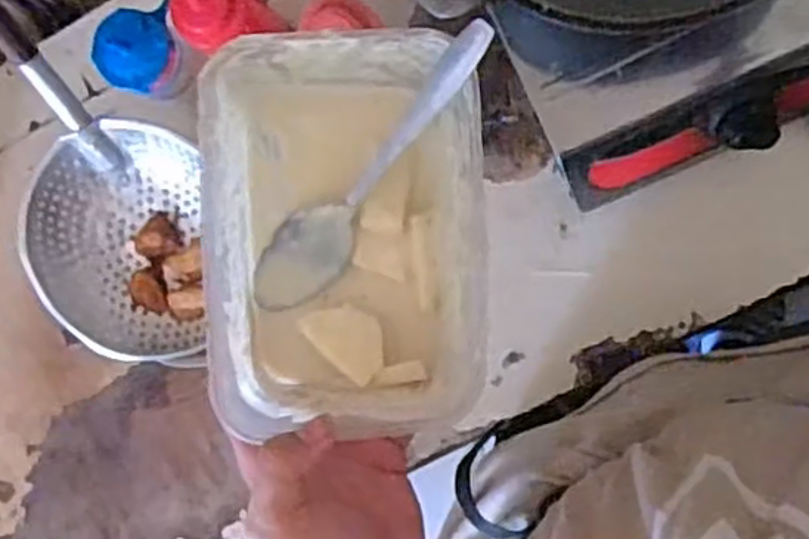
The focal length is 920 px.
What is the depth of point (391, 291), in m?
0.377
